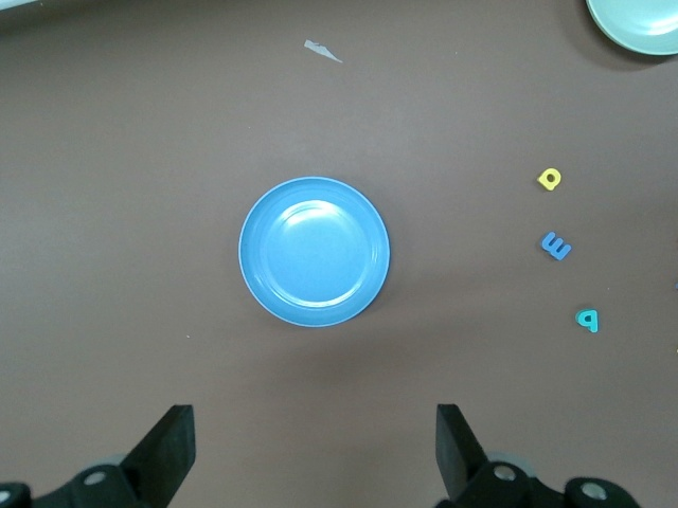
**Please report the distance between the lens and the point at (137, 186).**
about 560 mm

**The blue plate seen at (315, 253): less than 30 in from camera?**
yes

